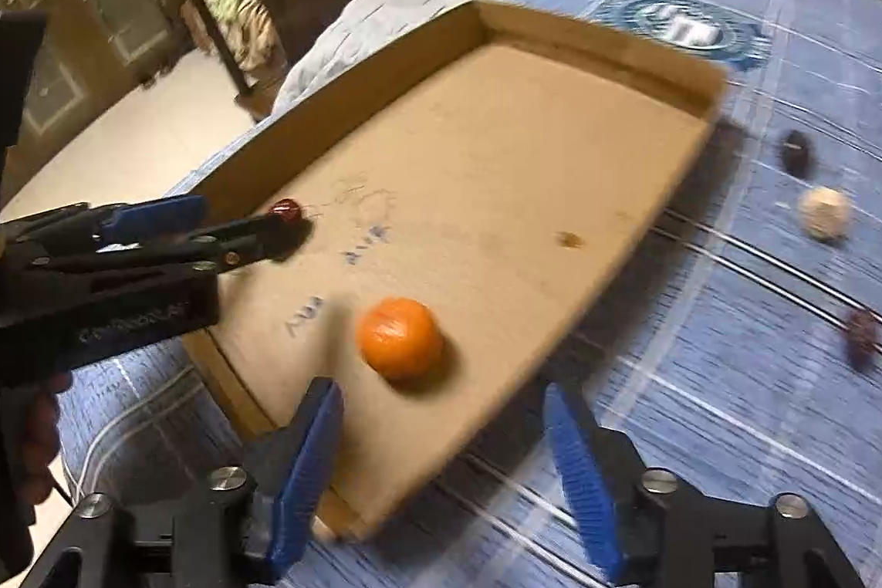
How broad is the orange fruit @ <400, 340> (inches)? 1.2 inches
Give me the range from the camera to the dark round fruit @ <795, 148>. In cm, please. 20.5 centimeters
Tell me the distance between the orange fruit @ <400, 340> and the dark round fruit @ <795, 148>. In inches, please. 9.3 inches
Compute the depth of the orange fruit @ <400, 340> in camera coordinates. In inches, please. 6.8 inches
